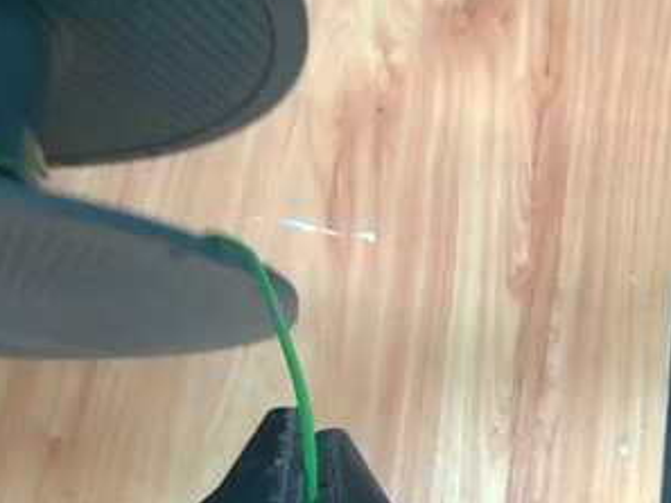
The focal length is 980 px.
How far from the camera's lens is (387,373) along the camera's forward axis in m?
0.43

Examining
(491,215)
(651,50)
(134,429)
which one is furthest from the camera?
(651,50)

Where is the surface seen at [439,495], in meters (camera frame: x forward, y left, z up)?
(0.412, -0.044, -0.105)

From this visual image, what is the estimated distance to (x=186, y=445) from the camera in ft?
1.33

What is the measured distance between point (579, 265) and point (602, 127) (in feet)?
0.24

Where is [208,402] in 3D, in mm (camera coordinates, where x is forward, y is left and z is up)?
(412, 54, -65)

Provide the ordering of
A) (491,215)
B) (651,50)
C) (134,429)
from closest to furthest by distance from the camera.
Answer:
(134,429) → (491,215) → (651,50)

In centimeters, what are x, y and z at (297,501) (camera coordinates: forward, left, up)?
(10.5, 0.4, -2.7)

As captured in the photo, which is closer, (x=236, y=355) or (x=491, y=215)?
(x=236, y=355)

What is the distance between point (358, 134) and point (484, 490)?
17.4cm

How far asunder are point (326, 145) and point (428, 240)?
0.213 feet

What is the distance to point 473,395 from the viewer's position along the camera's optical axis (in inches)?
16.90

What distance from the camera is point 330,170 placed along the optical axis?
0.46 meters

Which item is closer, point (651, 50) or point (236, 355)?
point (236, 355)

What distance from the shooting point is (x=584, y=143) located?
1.578 ft

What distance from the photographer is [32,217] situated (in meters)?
0.14

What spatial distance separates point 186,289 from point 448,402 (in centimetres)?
25.5

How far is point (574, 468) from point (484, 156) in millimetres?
151

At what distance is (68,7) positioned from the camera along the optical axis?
206mm

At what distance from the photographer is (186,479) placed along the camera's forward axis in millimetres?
400

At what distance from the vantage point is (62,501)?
1.277ft

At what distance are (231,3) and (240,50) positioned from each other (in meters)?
0.02

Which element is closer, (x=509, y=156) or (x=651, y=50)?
(x=509, y=156)
